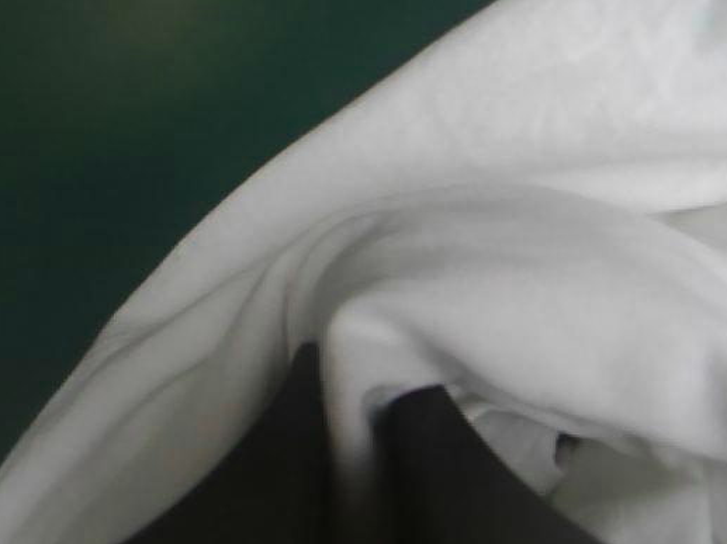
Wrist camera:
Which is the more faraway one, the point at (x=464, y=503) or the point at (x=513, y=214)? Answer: The point at (x=513, y=214)
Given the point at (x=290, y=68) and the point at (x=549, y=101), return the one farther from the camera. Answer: The point at (x=290, y=68)
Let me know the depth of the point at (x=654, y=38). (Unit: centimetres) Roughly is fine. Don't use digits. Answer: Thirteen centimetres
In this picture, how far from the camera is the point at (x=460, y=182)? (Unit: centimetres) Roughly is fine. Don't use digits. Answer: Fourteen centimetres
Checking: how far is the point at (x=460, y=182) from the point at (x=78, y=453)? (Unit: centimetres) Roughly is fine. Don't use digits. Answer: Nine centimetres
